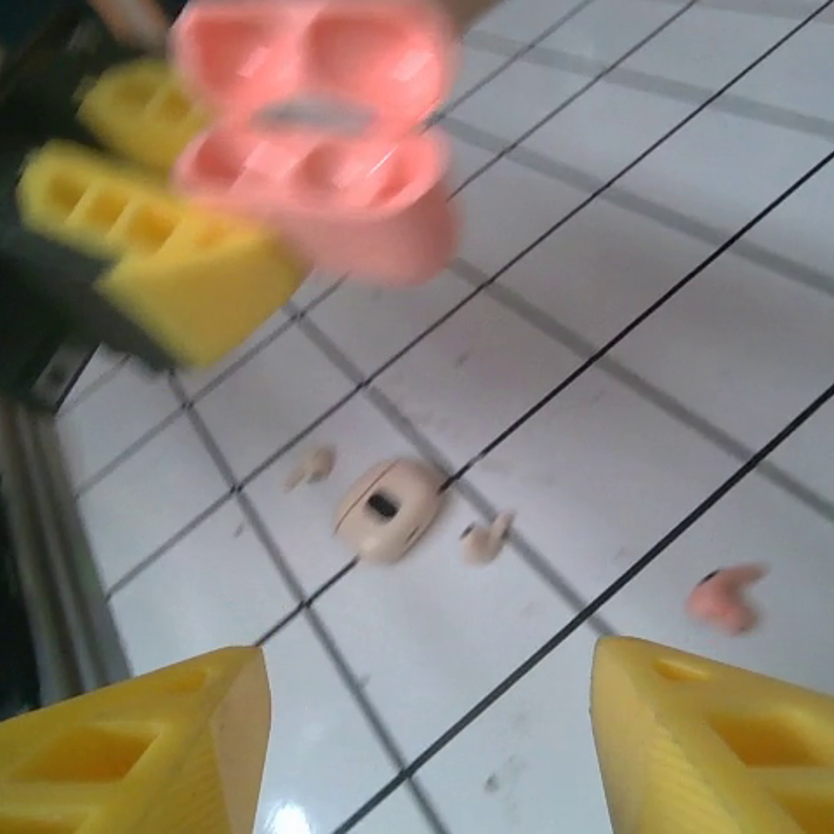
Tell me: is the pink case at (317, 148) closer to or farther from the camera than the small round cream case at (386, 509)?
Closer
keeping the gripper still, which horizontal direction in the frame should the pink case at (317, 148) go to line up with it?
Right
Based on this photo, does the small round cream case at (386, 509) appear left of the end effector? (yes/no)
Yes
